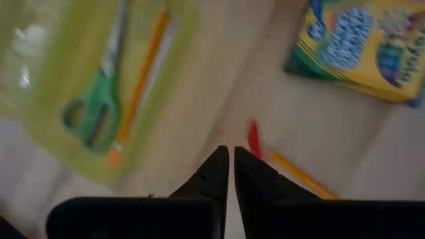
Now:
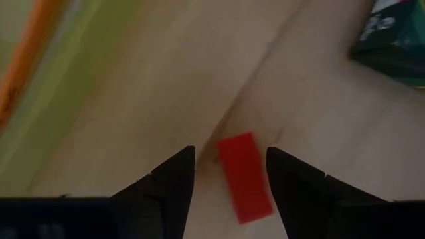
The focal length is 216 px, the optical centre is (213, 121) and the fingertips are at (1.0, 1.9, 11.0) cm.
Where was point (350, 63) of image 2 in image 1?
[287, 74]
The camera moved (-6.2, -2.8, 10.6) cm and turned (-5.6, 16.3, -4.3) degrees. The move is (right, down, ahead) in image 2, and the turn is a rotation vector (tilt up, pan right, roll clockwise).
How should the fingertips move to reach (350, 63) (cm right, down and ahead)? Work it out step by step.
Match in image 1: (287, 74)
Lens distortion: small
Corrected for the turn = (287, 74) rotated by (5.6, -16.3, 4.3) degrees = (228, 58)
Parallax in x = 228 - 350 = -122 px
Pixels from centre = 228 - 213 = 15 px
Depth = (focal length * move right - pixels from centre * move ahead) / parallax = (216 * (-6.2) - 15 * 10.6) / (-122) = (-1339.2 - 159) / (-122) = -1498.2 / (-122) = 12.3 cm
Right of the camera = (x - centre x) * depth / focal length = (350 - 213) * 12.3 / 216 = 7.8 cm
Down from the camera = (y - centre y) * depth / focal length = (63 - 121) * 12.3 / 216 = -3.3 cm
From the fingertips = (right, down, depth) - fingertips = (7.8, -3.3, 12.3) - (1.0, 1.9, 11.0) = (6.8, -5.2, 1.3) cm
Between the fingers? no
